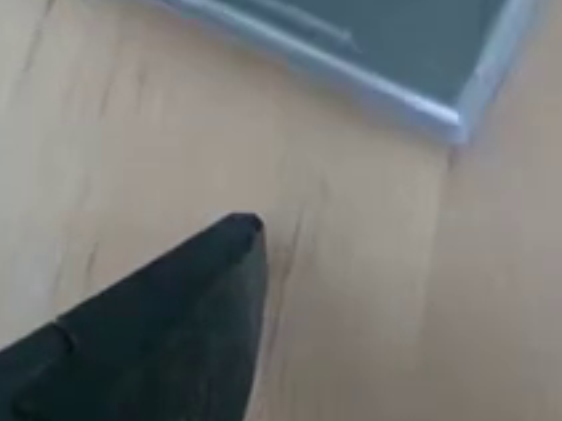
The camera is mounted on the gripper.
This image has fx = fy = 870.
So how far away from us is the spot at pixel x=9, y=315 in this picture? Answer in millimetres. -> 113
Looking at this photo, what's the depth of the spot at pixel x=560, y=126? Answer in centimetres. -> 10.9
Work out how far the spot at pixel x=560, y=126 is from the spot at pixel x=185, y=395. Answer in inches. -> 2.3
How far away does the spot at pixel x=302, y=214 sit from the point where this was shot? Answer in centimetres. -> 11.1
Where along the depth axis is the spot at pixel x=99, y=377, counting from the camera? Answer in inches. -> 2.9
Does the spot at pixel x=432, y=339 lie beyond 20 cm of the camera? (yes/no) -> No.
